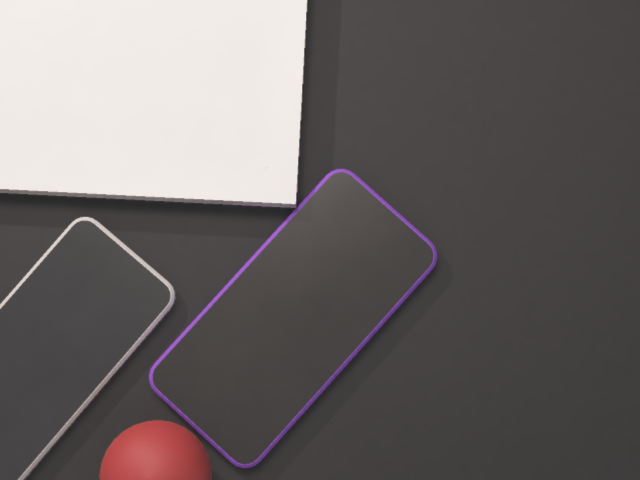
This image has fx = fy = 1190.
distance the phone at pixel column 292, row 318 to the spot at column 240, row 82: 13.4 centimeters
distance the spot at column 522, row 88 to the spot at column 92, row 242: 25.0 centimeters
distance the spot at column 176, row 83 to the spot at column 288, row 62: 6.3 centimeters
distance the spot at column 391, row 169 to the spot at column 358, row 275: 6.3 centimeters
the phone at pixel column 292, row 318 z-depth: 63.6 centimeters
estimated depth of the spot at column 522, row 88: 65.8 centimeters
the spot at column 288, row 62 depth value: 65.8 centimeters
